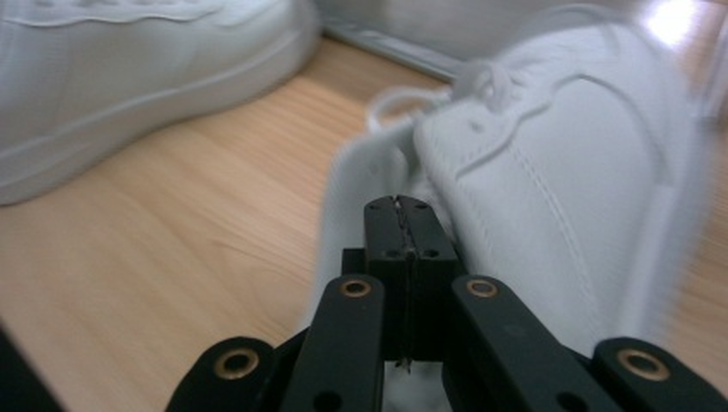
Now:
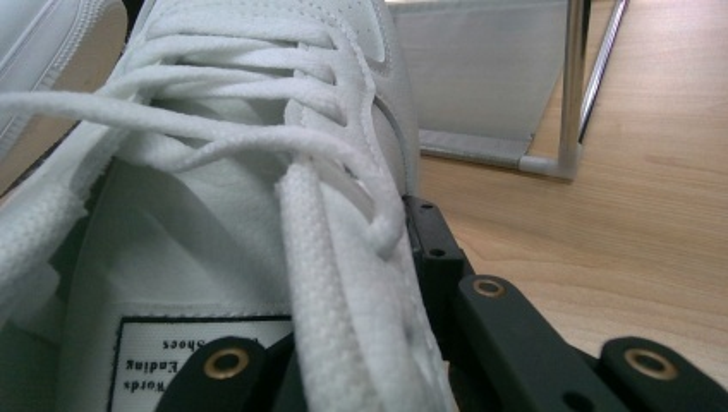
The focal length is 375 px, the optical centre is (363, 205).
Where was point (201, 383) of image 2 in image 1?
on the gripper
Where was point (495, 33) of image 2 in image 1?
out of view
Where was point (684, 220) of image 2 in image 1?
out of view
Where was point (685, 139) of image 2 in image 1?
out of view
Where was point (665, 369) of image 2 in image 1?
on the gripper
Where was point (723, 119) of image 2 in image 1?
out of view
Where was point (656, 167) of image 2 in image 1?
out of view
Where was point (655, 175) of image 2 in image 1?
out of view
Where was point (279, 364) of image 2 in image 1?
on the gripper
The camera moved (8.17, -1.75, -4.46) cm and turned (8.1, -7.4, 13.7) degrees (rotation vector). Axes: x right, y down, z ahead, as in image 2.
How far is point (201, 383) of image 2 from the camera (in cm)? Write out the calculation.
Match in image 1: it moves with the camera, so can't triangulate
Depth by eye ≈ 5.4 cm
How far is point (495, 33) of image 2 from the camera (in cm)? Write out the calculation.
Match in image 1: out of view, so can't triangulate
Depth by eye ≈ 39.1 cm
